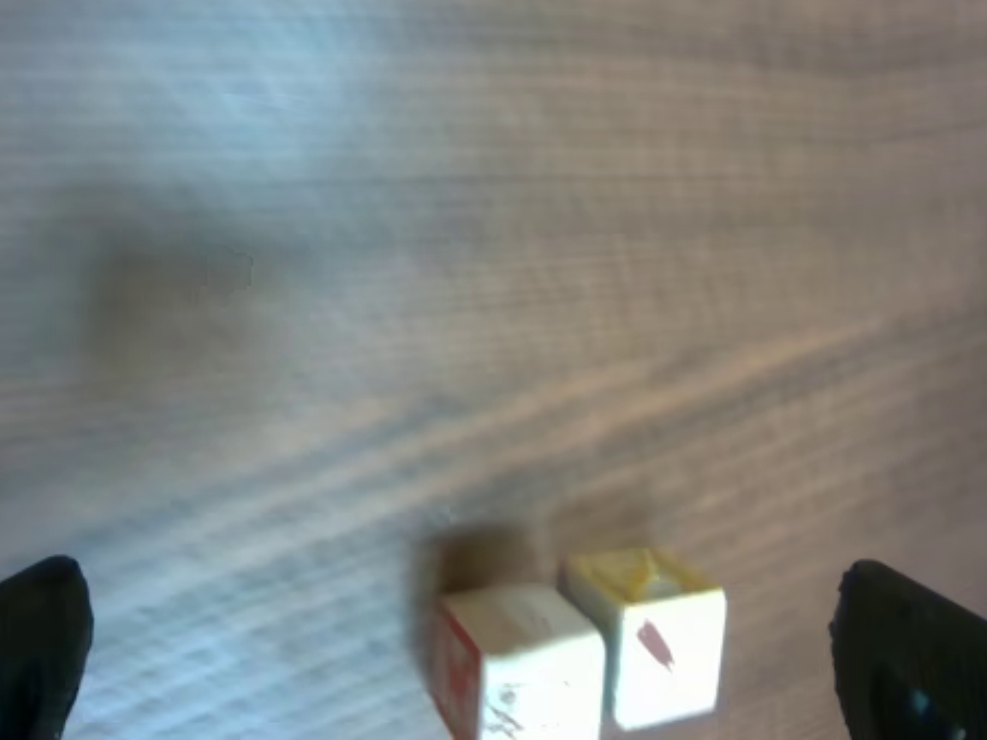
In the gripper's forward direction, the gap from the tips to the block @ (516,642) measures 4.2cm.
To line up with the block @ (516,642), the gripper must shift right.
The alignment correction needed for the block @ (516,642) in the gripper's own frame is 1.5cm to the right and 5.6cm down.
